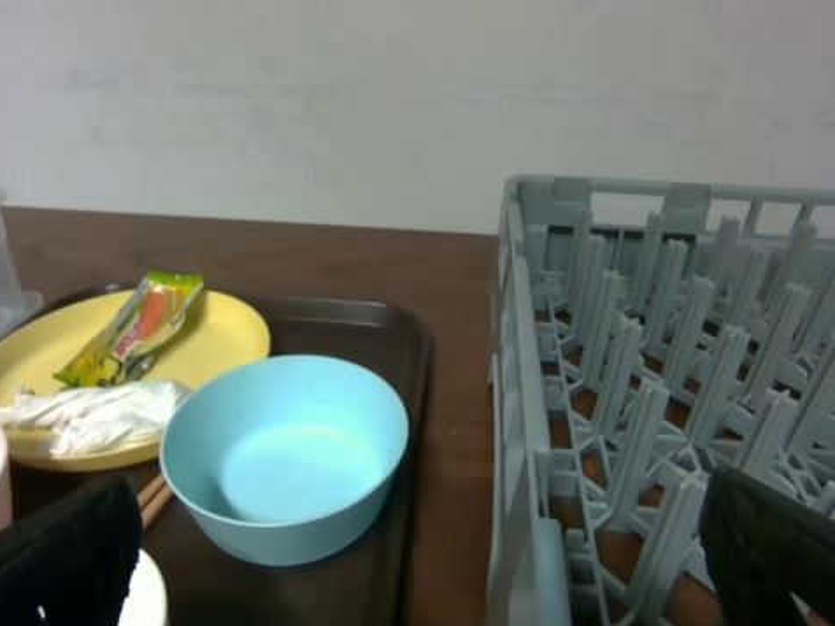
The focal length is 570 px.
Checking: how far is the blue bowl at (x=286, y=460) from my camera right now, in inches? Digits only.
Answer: 12.6
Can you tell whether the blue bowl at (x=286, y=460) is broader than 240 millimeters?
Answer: No.
